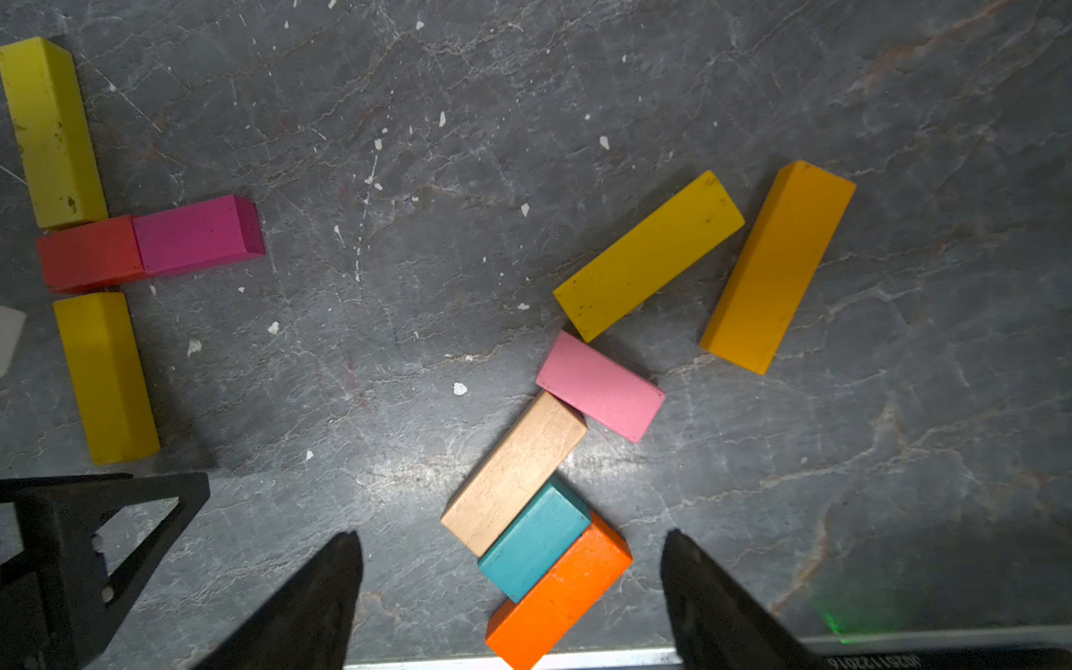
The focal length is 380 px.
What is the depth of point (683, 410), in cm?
20.4
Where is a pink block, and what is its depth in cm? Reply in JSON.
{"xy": [582, 378], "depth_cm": 19.1}
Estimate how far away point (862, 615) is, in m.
0.21
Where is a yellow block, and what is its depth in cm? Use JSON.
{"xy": [809, 196], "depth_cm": 17.5}
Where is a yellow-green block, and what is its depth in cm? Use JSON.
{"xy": [95, 319], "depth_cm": 20.7}
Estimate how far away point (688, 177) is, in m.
0.19
